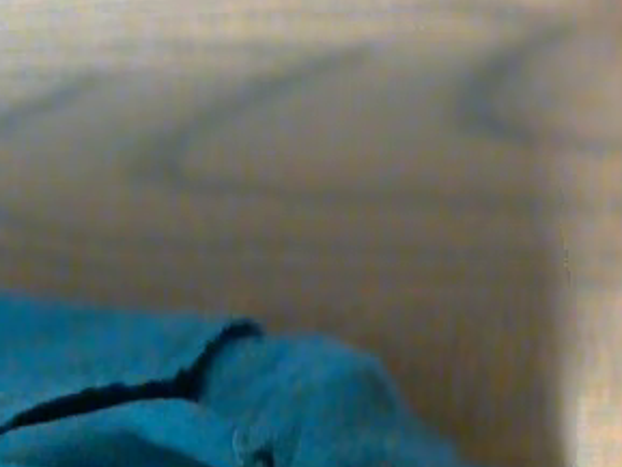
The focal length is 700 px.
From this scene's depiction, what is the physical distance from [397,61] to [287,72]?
4.5 cm

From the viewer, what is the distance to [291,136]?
28.8 centimetres

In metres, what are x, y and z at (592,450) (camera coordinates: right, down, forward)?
(0.100, 0.077, 0.247)

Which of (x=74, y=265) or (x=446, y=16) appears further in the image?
(x=74, y=265)

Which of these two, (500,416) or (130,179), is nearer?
(500,416)

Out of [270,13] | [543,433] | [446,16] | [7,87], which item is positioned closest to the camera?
[543,433]

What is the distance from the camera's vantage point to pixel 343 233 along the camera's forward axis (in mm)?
279

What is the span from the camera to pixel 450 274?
0.266 metres

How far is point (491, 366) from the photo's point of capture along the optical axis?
259 millimetres

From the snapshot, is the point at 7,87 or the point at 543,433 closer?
the point at 543,433

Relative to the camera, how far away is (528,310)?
0.257 m

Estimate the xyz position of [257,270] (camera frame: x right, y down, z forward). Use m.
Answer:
(-0.022, 0.015, 0.287)

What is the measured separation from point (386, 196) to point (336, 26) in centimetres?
7.3

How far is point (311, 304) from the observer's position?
0.280 m

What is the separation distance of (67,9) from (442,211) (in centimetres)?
19.7

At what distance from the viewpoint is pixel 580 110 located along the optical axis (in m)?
0.259

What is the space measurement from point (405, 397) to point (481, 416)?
1.12 inches

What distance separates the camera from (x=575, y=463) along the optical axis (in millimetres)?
248

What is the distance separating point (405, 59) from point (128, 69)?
12.4cm

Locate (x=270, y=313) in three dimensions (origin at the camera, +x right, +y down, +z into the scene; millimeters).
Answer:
(-17, 33, 284)

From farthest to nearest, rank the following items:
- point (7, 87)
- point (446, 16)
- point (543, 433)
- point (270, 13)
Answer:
point (7, 87) > point (270, 13) > point (446, 16) > point (543, 433)

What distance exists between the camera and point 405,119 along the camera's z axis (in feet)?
0.906

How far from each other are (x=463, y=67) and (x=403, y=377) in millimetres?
121
